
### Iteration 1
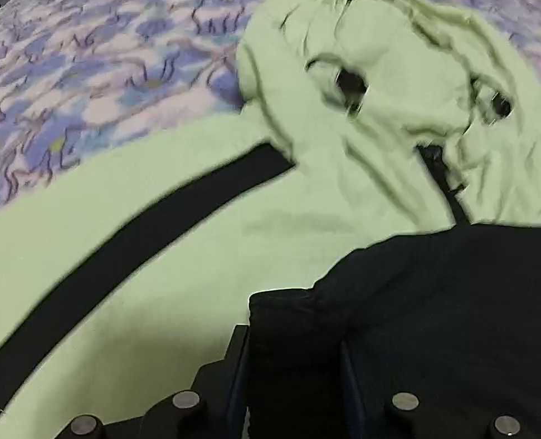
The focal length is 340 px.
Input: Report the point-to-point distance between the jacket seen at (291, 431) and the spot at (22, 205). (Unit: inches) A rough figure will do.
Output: 7
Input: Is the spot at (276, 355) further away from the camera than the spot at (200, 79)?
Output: no
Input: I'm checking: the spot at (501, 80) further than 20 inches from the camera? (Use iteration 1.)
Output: no

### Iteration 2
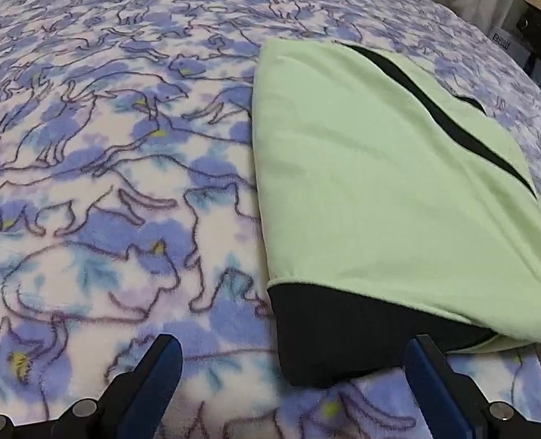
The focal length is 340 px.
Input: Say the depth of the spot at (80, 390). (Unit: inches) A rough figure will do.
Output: 5

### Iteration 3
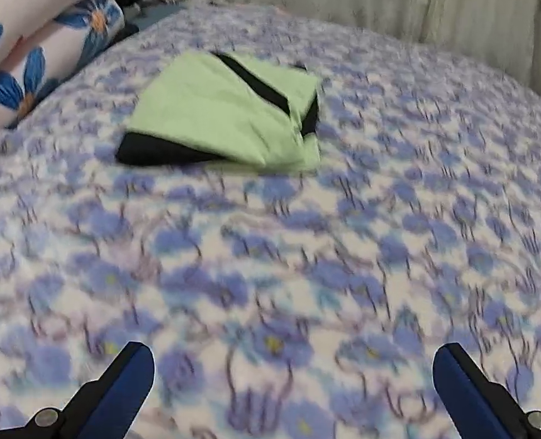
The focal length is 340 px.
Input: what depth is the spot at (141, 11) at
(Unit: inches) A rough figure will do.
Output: 44
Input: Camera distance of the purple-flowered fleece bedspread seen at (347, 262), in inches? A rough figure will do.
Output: 14
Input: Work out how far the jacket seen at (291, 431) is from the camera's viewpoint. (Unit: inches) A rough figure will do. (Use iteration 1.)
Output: 4
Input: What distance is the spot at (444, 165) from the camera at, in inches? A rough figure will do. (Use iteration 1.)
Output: 7
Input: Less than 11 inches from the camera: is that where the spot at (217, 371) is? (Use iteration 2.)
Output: yes
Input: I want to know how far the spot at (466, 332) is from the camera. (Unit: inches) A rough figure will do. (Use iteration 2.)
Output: 6
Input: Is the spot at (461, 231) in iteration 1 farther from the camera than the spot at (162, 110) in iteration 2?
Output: no
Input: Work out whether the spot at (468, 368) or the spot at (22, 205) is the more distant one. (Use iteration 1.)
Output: spot at (22, 205)
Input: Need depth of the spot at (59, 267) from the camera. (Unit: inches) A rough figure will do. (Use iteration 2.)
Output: 7
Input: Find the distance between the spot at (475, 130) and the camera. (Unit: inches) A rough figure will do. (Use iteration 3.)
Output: 25
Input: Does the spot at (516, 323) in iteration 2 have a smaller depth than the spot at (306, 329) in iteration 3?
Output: yes
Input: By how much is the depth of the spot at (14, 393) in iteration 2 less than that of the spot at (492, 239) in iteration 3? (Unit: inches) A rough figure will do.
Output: 11
